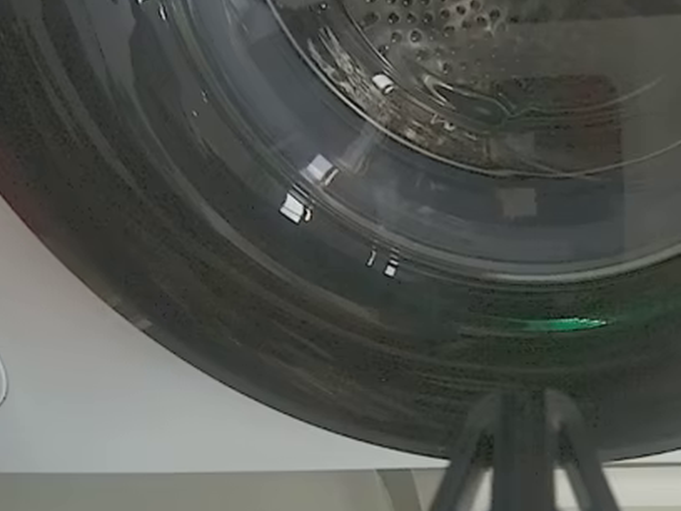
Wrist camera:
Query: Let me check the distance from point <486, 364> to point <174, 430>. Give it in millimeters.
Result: 199
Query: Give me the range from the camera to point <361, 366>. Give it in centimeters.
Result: 40.0
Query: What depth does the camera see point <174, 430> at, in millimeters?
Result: 495
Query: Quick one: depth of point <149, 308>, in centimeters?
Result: 39.6
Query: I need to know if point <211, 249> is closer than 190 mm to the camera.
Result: nope
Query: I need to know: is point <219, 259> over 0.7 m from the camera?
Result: nope
